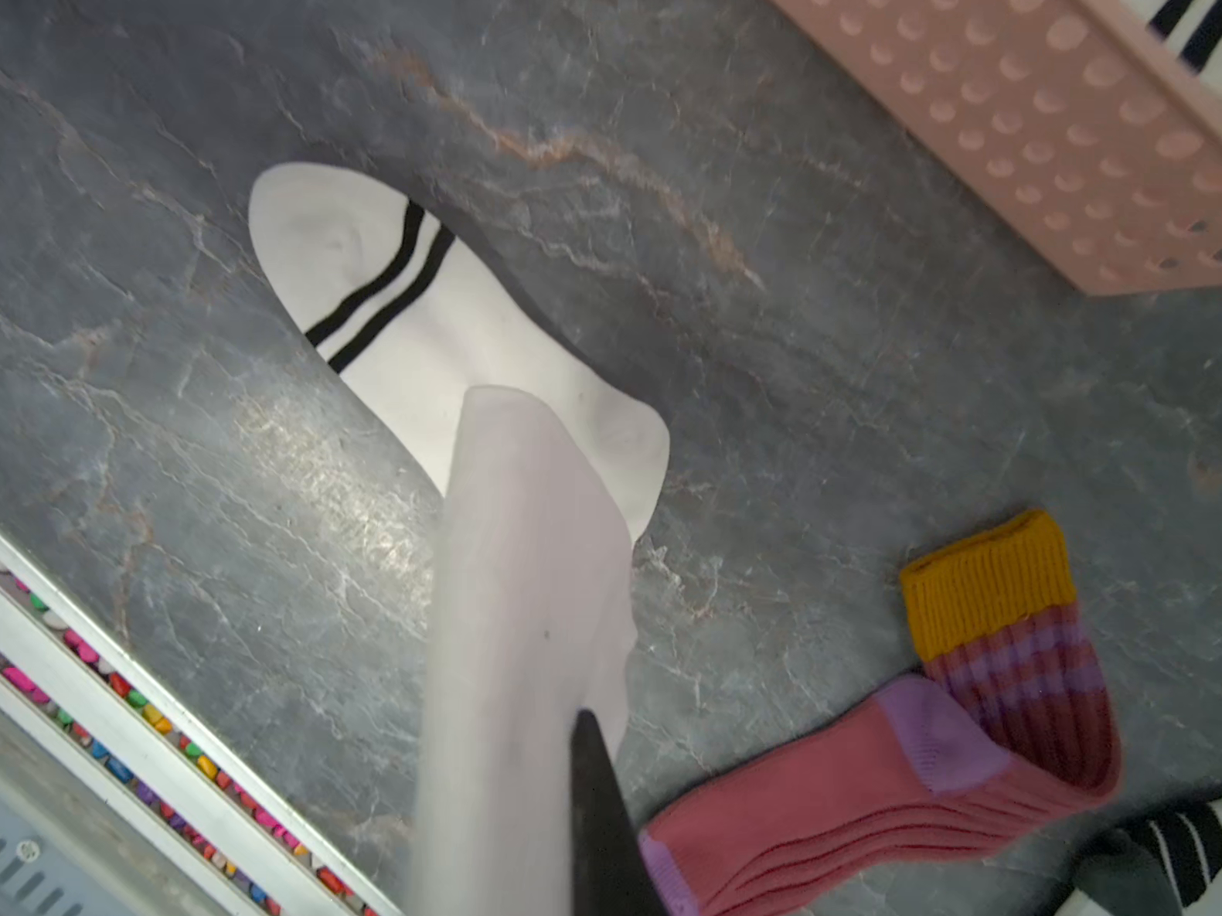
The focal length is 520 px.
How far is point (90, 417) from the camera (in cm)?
21.3
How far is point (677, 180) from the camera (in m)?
0.210
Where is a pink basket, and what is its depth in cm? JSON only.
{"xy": [1130, 175], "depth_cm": 16.2}
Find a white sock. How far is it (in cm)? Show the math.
Location: (434, 333)
Edge pixels: (388, 426), (506, 292)
Size in the image = sqrt((506 - 388)^2 + (426 - 292)^2) = 179 px
Real size ≈ 7.1 cm
Distance from the camera = focal length * real size / size in the image = 520 * 7.1 / 179 = 20.6 cm
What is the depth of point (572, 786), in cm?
8.2
